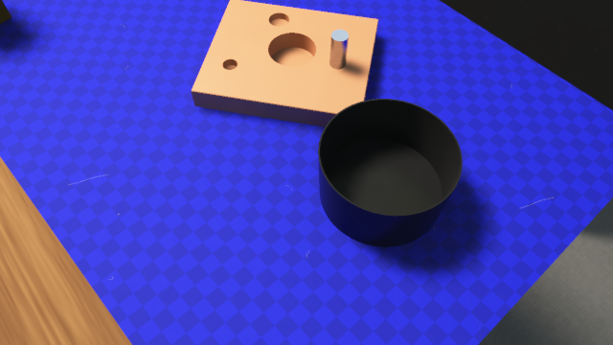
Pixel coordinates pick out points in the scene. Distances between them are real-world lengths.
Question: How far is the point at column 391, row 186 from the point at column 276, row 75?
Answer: ~5.1 inches

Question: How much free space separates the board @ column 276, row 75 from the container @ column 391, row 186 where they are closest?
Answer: ~0.4 inches

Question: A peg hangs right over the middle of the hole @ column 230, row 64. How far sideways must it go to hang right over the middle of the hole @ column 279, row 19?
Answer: ~2.6 inches

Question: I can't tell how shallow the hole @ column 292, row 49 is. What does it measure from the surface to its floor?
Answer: ~0.6 inches

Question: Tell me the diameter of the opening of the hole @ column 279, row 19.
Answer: ~0.7 inches

